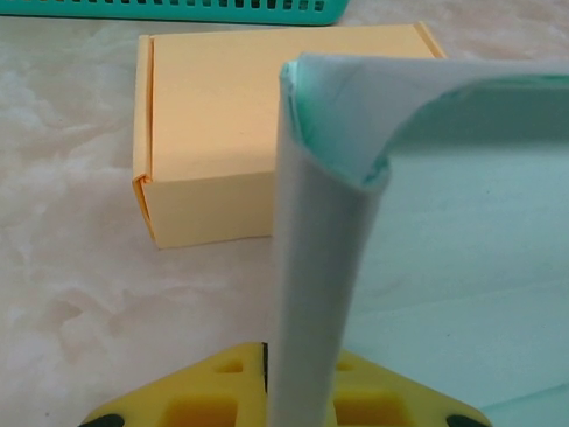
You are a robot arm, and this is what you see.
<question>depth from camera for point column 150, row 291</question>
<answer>18.5 cm.</answer>
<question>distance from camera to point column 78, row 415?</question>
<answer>15.4 cm.</answer>
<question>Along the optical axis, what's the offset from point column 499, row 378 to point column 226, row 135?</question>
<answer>3.8 cm.</answer>
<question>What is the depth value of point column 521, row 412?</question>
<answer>15.4 cm.</answer>
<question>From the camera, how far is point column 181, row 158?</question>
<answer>17.5 cm.</answer>
